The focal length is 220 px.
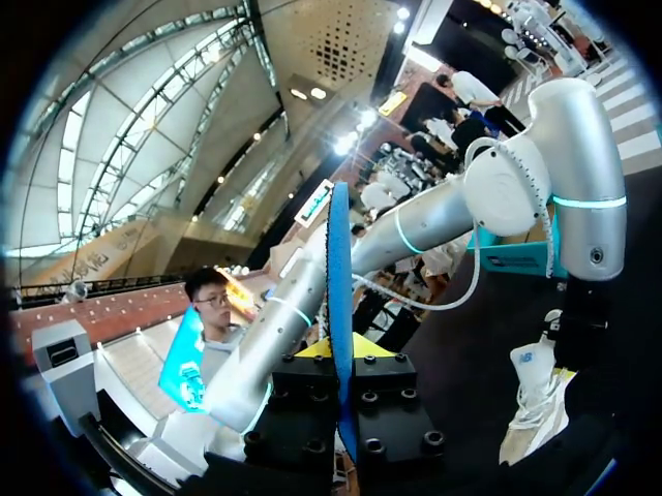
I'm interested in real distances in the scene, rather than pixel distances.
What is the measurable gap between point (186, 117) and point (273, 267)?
17.427 feet

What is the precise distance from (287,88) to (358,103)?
2.295m

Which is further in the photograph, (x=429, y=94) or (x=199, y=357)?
(x=429, y=94)

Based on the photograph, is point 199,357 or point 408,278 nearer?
point 199,357

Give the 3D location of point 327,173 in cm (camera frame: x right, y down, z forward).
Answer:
(-57.1, -252.7, 643.8)

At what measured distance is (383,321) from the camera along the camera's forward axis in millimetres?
1411

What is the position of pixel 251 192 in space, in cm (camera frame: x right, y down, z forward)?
(-298.2, -195.9, 628.5)

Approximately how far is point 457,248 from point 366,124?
18.472 ft

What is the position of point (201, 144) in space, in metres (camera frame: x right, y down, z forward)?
(-3.435, -2.621, 3.848)

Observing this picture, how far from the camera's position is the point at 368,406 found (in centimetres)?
6.5

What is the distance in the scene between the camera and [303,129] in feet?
19.224

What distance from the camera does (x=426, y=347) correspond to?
0.756 metres

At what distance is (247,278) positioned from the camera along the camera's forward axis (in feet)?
20.077

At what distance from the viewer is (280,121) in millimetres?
5665

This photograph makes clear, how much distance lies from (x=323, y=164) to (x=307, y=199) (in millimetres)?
1247

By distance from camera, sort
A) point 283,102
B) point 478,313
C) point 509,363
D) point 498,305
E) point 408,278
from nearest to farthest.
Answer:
point 509,363 < point 498,305 < point 478,313 < point 408,278 < point 283,102

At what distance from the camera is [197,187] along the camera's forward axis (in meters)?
4.489

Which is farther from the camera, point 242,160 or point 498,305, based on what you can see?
point 242,160

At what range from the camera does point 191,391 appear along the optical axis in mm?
989

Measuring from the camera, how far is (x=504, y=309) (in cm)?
51.4

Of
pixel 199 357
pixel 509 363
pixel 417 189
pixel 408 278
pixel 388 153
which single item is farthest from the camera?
pixel 417 189

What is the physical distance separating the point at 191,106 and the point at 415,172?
5.114 metres

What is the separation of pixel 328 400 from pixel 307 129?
7.065 m
